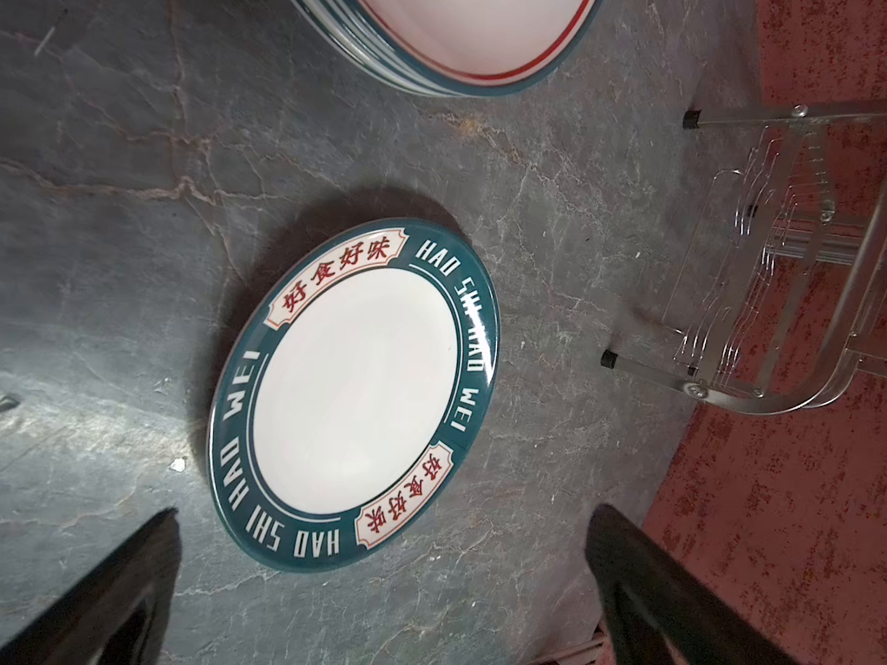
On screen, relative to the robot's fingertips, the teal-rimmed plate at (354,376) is higher.
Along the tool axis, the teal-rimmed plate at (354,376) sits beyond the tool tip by 113 millimetres.
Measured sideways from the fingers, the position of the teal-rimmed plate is 15 millimetres to the left.
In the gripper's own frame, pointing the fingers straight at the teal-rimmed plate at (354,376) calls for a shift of 15 millimetres to the left and 45 millimetres down.
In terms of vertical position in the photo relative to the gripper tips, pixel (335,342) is further up.
